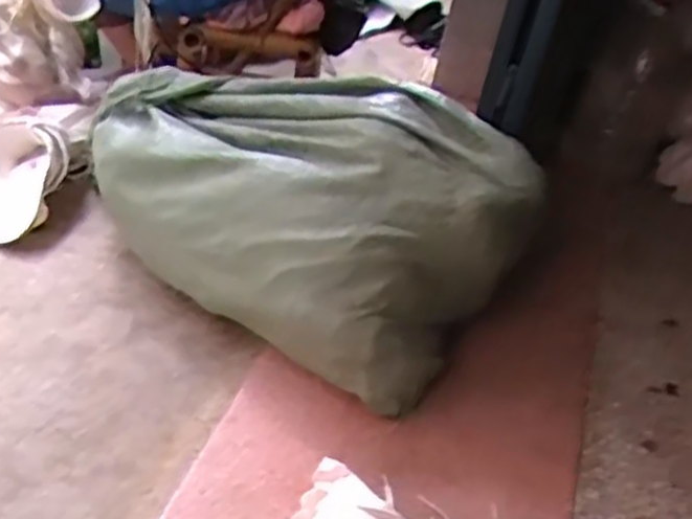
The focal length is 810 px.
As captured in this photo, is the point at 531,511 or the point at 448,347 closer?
the point at 531,511

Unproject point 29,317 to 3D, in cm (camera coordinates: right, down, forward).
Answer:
(-49.9, 9.2, 130.3)

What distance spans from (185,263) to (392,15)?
148.3 cm

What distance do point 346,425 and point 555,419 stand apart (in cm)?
33.2

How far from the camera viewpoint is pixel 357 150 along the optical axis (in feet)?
3.852

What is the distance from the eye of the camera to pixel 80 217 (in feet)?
5.191

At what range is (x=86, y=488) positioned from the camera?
3.489 feet

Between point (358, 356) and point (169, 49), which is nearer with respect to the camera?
point (358, 356)

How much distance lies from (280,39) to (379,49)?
672 millimetres

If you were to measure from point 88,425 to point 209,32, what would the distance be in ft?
2.903

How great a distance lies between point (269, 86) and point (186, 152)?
0.181 metres

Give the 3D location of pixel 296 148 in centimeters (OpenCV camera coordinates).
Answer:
(-7.4, -16.7, 121.9)

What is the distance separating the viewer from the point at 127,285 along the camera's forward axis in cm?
140.1

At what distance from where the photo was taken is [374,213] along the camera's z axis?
44.89 inches

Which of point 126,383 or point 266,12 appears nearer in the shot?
point 126,383

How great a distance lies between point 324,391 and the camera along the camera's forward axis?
1.226 meters

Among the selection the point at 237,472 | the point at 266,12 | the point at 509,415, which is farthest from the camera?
the point at 266,12

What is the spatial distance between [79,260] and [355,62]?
1.205 metres

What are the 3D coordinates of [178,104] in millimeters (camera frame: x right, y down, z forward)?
(-277, -257, 1353)

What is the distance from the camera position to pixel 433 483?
1.104m

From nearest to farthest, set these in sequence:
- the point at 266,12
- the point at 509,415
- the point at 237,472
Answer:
1. the point at 237,472
2. the point at 509,415
3. the point at 266,12

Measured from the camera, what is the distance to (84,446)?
1117 millimetres

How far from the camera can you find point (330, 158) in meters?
1.187
